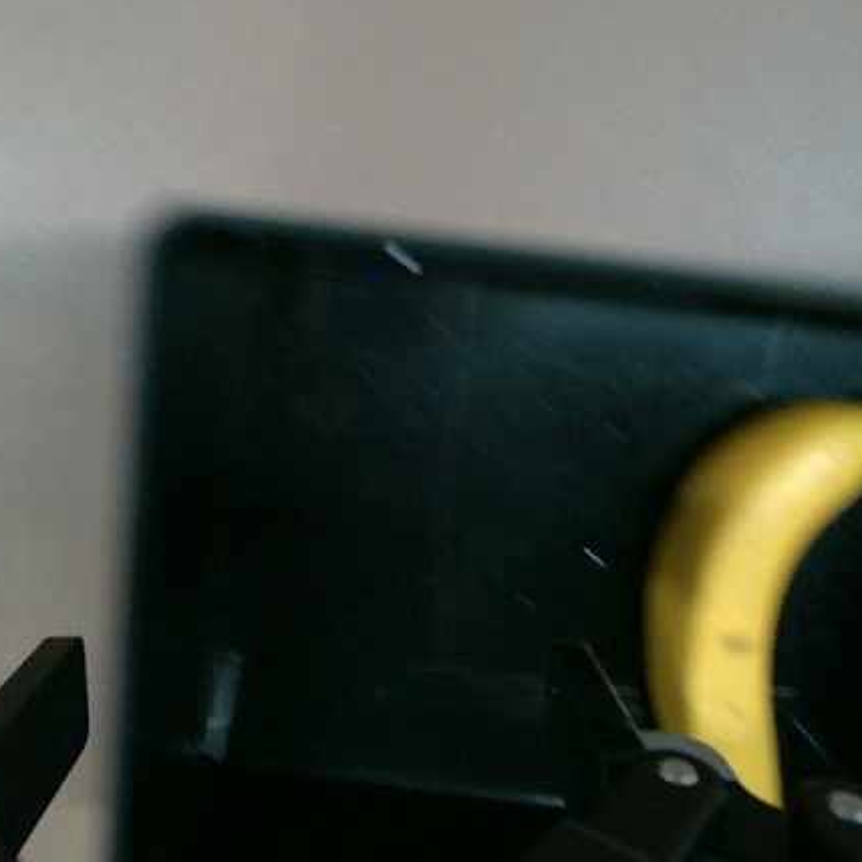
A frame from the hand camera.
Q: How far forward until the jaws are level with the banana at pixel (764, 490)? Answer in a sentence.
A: To be level with the banana at pixel (764, 490), the gripper must still advance 0.101 m.
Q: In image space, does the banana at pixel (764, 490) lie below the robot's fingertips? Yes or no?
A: No.
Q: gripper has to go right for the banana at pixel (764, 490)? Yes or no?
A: yes
